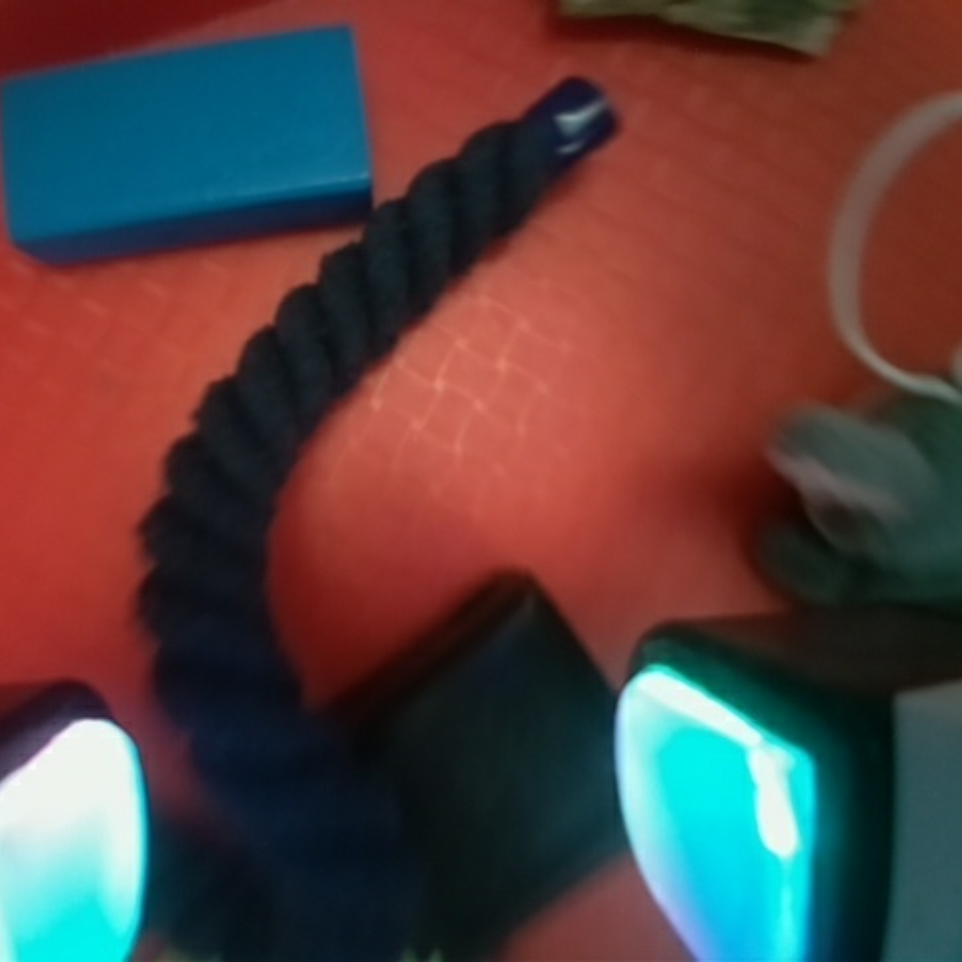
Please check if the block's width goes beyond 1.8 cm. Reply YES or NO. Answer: YES
